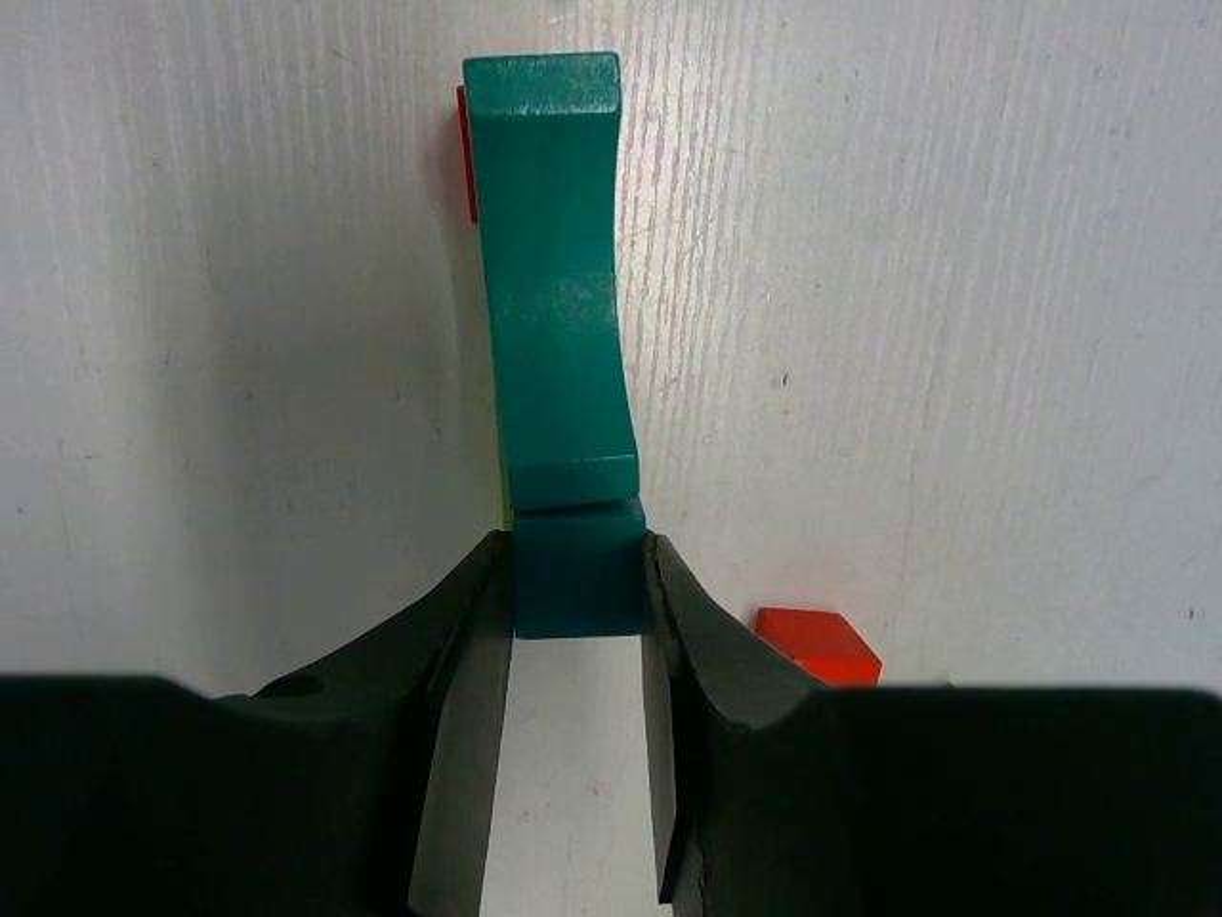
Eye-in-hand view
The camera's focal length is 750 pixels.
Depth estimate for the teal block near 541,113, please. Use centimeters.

11.8 cm

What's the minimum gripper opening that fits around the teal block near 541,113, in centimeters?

2.2 cm

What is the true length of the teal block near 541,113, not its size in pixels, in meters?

0.074 m

